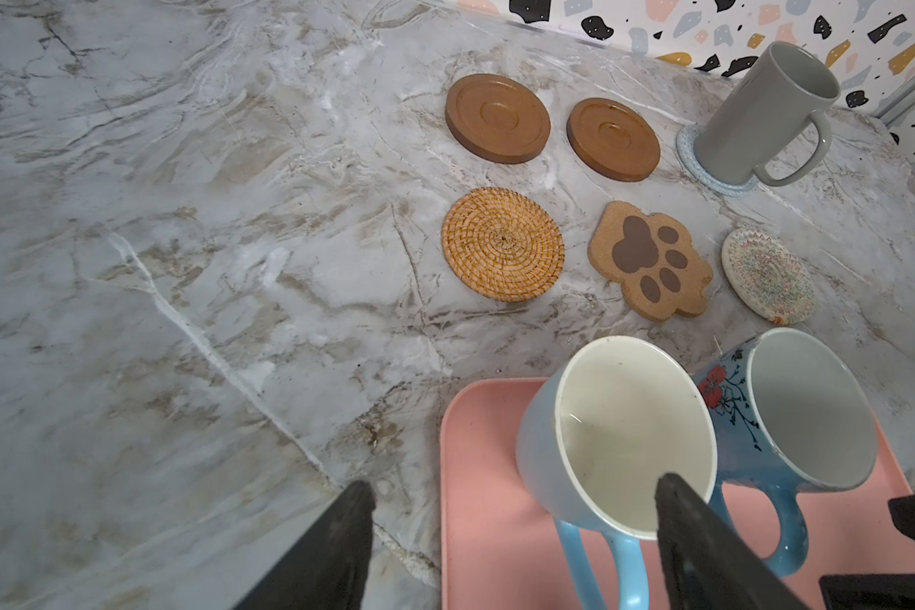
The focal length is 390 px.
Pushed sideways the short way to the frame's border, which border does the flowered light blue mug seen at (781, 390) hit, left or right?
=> right
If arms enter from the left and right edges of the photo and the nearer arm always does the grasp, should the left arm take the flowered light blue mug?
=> no
